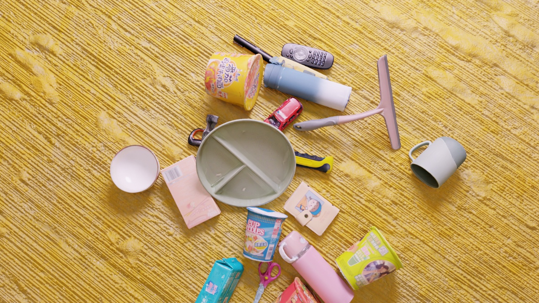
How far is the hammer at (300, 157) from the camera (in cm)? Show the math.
Edges: (206, 123), (332, 167)
Real size across the view ~ 32.3 cm
Size in pixels = sqrt((332 - 206)**2 + (167 - 123)**2) = 133 px
Focal length ~ 390 px
Depth = focal length * real size / size in pixels = 390 * 32.3 / 133 = 94.7 cm
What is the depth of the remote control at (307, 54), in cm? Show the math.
Edges: (282, 49), (333, 63)
Real size across the view ~ 13.6 cm
Size in pixels = sqrt((333 - 282)**2 + (63 - 49)**2) = 53 px
Depth = focal length * real size / size in pixels = 390 * 13.6 / 53 = 100.1 cm
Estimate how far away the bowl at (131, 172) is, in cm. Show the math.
Edges: (109, 168), (159, 168)
Real size across the view ~ 12.0 cm
Size in pixels = 159 - 109 = 50 px
Depth = focal length * real size / size in pixels = 390 * 12.0 / 50 = 93.6 cm
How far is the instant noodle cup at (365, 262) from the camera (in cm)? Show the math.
Edges: (344, 277), (390, 245)
Real size across the view ~ 12.9 cm
Size in pixels = sqrt((390 - 344)**2 + (277 - 245)**2) = 56 px
Depth = focal length * real size / size in pixels = 390 * 12.9 / 56 = 89.8 cm
